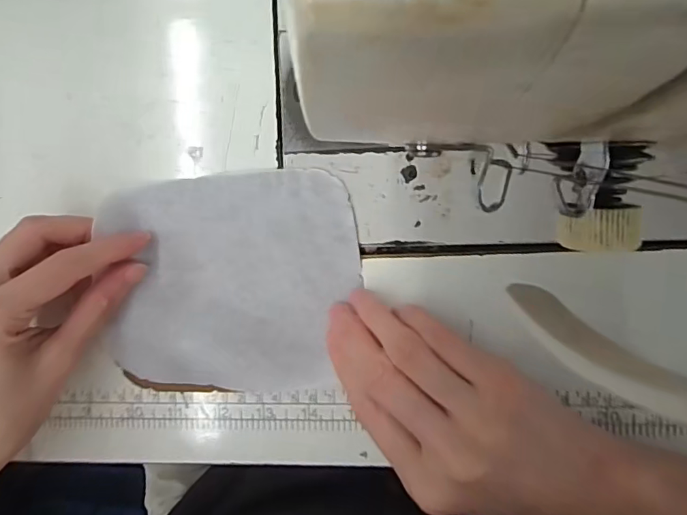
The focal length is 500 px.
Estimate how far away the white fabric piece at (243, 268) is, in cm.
27.3
